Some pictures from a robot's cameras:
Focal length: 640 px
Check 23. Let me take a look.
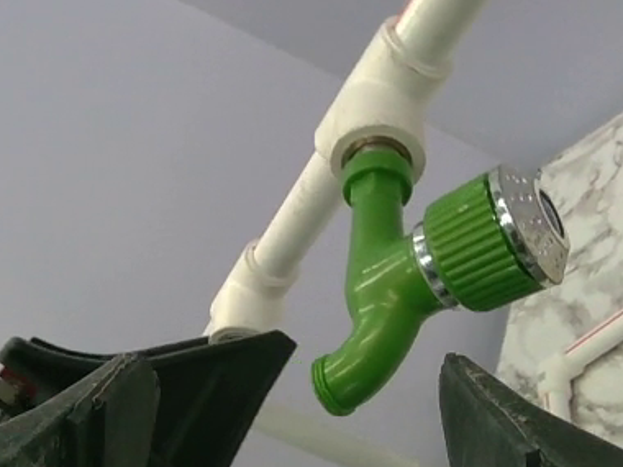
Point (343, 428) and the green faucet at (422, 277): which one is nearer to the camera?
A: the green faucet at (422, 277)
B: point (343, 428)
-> A
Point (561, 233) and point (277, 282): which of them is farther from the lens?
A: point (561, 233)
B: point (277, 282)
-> B
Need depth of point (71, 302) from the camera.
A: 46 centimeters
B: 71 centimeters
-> B
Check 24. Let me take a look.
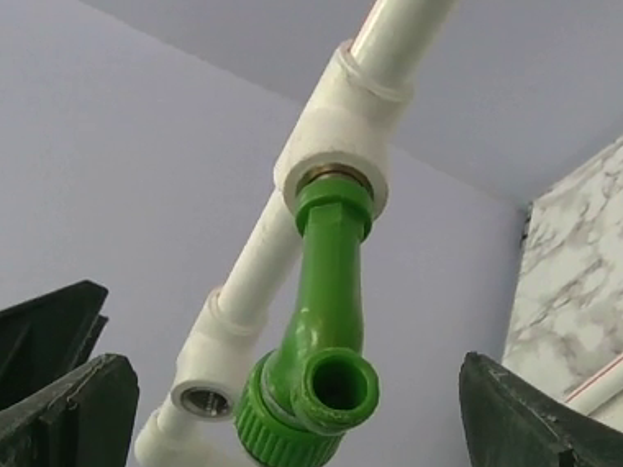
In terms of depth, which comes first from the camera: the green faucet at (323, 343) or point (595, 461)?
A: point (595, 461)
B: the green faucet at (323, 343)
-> A
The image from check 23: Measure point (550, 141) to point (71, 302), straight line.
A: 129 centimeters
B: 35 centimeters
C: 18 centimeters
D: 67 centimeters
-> D
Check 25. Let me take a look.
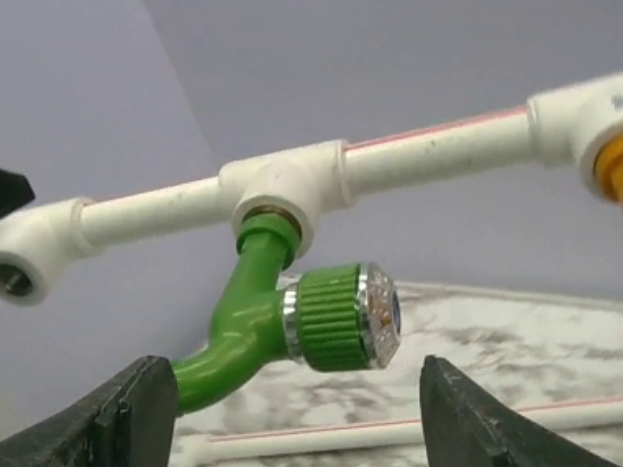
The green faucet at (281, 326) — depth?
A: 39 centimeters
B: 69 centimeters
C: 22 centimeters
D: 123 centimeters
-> C
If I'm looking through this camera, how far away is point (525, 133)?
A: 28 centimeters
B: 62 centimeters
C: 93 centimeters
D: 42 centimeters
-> A
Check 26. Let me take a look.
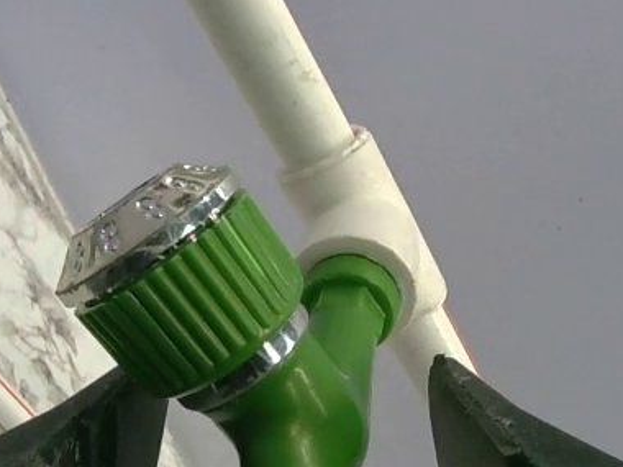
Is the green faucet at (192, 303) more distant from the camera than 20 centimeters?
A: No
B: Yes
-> A
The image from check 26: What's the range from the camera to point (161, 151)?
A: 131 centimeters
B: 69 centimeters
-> B
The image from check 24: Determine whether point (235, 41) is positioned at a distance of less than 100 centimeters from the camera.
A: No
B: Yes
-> B
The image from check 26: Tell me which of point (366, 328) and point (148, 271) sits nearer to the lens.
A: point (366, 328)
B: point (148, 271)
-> B
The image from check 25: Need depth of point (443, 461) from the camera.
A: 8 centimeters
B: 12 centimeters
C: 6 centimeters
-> B
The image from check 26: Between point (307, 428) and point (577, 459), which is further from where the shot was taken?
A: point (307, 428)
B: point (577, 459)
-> A
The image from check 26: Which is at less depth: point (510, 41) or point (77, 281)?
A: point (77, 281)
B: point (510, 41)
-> A
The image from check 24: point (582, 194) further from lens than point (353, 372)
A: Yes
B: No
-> A
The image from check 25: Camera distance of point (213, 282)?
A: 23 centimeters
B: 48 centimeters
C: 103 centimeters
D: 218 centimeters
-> C
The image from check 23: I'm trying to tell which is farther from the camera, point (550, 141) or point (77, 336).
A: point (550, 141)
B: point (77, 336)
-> A
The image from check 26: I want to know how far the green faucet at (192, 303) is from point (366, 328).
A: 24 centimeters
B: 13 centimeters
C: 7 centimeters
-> C
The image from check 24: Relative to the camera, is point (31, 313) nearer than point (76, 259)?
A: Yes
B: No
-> A
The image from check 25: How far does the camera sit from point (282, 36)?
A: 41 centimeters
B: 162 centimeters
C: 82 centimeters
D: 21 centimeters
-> C
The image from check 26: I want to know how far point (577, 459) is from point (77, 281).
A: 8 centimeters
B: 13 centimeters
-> A
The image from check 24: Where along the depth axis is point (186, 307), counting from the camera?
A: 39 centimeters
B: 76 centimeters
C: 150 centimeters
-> B
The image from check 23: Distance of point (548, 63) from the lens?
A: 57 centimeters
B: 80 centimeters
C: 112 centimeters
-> B
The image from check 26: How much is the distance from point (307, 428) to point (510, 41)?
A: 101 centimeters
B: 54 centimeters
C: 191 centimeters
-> B
